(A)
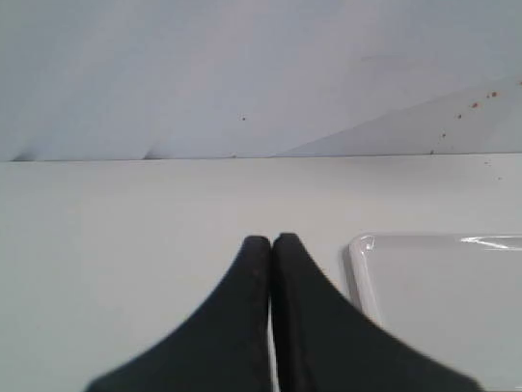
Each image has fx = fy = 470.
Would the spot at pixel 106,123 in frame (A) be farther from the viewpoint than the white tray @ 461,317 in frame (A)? yes
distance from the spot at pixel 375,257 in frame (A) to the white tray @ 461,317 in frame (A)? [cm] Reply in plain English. About 10.2 centimeters.
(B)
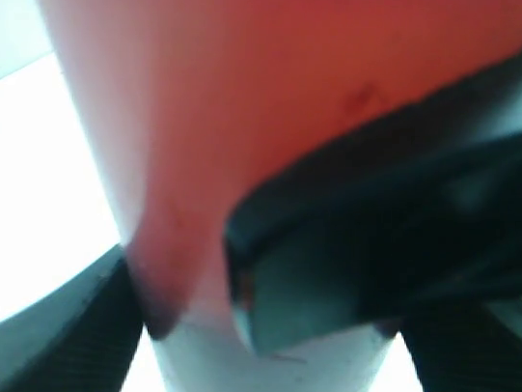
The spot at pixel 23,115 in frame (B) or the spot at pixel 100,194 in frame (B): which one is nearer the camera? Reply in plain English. The spot at pixel 100,194 in frame (B) is closer to the camera.
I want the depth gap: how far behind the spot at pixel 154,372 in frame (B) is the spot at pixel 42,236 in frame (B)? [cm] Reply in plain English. Close to 5.8 centimeters.
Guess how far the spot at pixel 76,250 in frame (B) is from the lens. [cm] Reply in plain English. Looks like 34.0 centimeters.
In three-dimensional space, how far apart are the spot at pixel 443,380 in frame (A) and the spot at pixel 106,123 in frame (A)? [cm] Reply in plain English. That's roughly 67.5 centimeters.
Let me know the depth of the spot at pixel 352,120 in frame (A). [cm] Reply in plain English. Its depth is about 68.8 centimeters.
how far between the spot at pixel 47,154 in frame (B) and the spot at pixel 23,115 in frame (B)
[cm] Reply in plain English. I'd say 6.1 centimeters.
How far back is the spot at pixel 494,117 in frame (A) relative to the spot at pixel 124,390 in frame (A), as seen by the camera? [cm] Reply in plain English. That's about 63.6 centimeters.
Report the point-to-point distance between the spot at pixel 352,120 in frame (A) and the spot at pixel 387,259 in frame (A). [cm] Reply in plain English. Straight line: 26.6 centimeters.
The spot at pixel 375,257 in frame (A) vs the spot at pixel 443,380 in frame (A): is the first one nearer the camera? no
